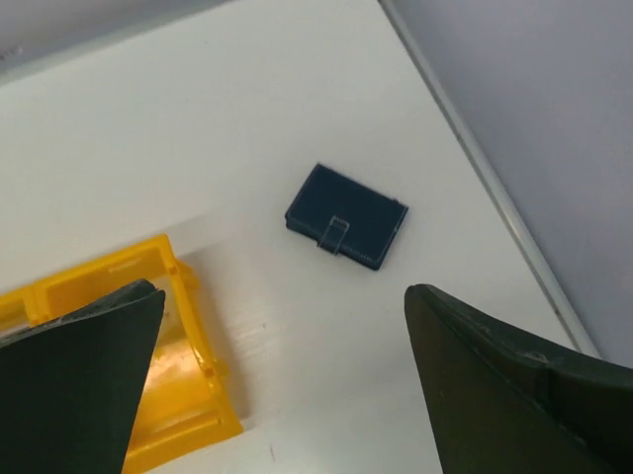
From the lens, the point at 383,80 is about 50.4 cm away.
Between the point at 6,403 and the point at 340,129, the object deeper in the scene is the point at 340,129.
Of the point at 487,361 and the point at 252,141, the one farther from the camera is the point at 252,141.
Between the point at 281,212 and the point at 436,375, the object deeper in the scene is the point at 281,212.
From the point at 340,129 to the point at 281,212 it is 11.9 cm.
